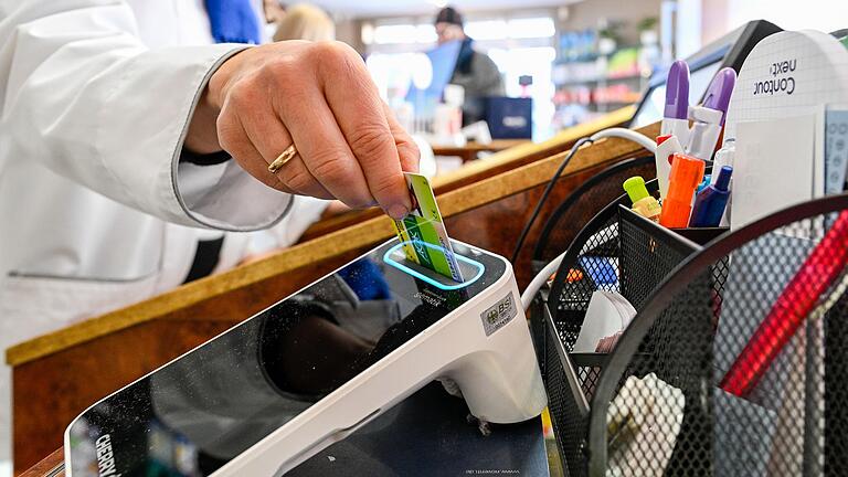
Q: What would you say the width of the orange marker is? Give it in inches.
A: 0.8
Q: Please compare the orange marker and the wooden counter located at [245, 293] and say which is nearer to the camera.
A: orange marker
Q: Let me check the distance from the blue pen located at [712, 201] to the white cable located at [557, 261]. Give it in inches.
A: 7.4
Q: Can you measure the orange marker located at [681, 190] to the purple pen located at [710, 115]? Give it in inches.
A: 4.0
